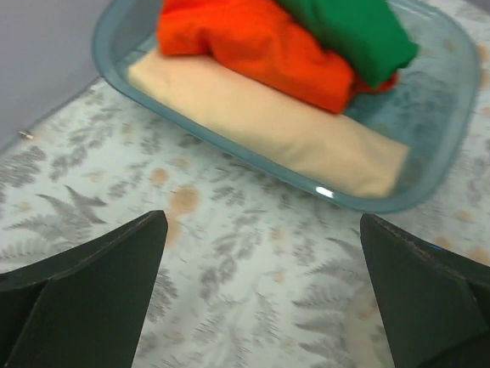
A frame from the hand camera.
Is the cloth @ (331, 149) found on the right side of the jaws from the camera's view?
yes
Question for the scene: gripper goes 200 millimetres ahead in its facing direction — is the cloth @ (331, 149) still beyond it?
no
